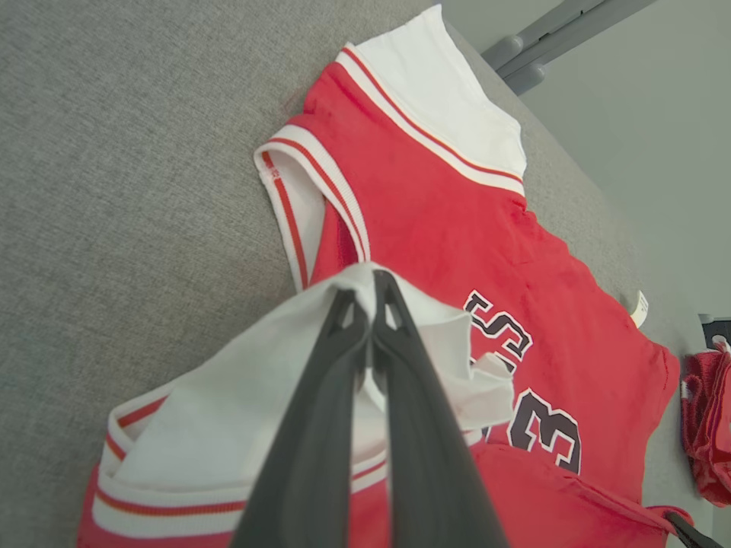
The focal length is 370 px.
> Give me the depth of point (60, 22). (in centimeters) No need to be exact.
It's about 13 centimeters away.
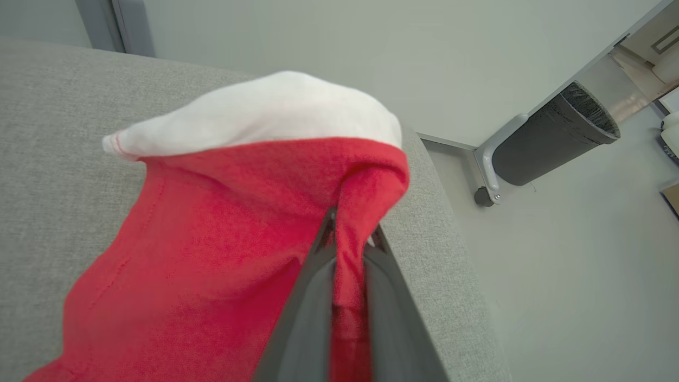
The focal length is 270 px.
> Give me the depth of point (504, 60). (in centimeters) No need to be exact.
It's about 65 centimeters away.
